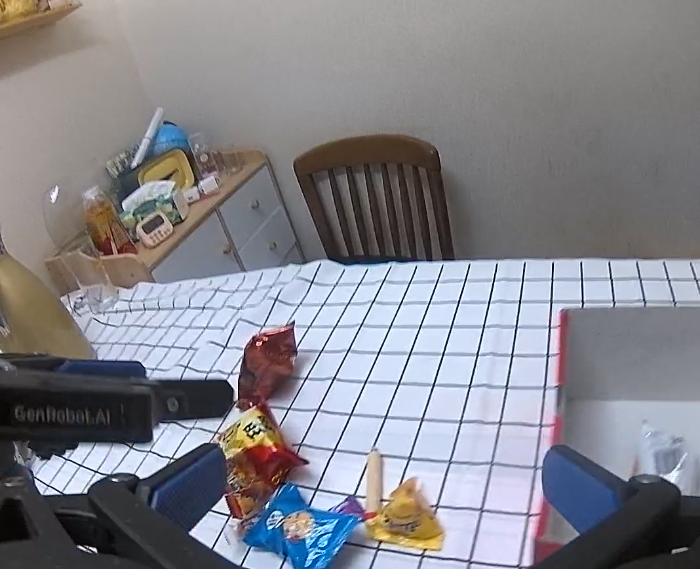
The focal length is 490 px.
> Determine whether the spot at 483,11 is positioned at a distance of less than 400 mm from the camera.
No
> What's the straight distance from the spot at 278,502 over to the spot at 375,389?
170 mm
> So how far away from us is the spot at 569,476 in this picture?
102 mm
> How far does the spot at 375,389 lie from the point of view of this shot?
510 mm
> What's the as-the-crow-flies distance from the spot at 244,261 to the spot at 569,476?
1209 mm
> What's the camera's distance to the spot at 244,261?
1260 mm
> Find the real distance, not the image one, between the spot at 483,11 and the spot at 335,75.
414 mm
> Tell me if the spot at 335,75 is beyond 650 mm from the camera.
Yes
